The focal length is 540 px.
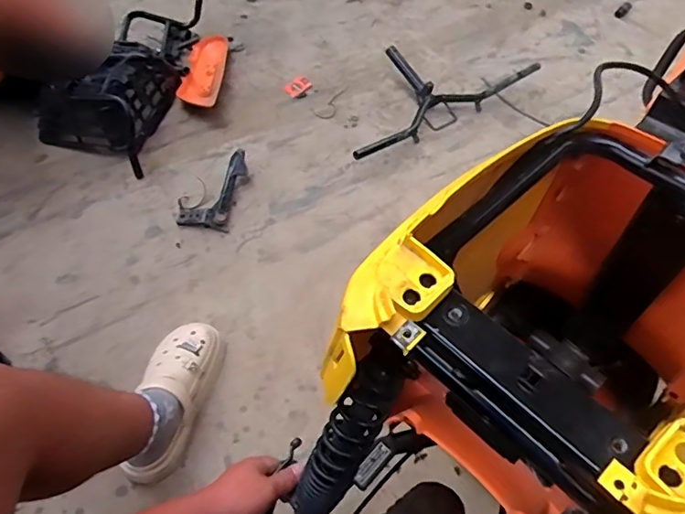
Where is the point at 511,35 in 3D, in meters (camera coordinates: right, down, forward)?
(0.517, -0.678, 1.636)

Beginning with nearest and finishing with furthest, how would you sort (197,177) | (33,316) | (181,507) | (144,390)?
(181,507)
(144,390)
(33,316)
(197,177)

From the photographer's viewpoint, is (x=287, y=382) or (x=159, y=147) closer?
(x=287, y=382)

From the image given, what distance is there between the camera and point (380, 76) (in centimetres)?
149.7

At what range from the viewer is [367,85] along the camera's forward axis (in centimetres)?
148.4

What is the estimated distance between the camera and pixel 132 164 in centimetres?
124.8

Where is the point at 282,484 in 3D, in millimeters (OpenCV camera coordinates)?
(-69, 259, 612)

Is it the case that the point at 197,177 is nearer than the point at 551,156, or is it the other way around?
the point at 551,156

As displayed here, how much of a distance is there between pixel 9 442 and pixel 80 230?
77.9cm

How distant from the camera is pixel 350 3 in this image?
1.743m

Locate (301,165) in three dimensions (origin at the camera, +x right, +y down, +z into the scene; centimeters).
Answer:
(-9.7, -21.5, 127.2)

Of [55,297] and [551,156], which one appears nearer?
[551,156]

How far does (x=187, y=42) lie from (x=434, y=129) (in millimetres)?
757

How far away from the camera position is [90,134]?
1.249 meters

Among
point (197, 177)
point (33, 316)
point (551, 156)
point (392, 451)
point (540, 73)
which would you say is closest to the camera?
point (551, 156)

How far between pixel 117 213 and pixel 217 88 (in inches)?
18.62

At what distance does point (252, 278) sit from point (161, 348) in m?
0.237

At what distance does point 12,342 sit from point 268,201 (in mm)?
575

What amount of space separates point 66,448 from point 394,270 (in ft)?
1.279

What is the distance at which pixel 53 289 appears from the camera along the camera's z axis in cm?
108.8

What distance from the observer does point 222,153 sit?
51.12 inches

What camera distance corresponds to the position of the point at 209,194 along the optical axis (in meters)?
1.234

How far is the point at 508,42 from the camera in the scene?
5.280 ft
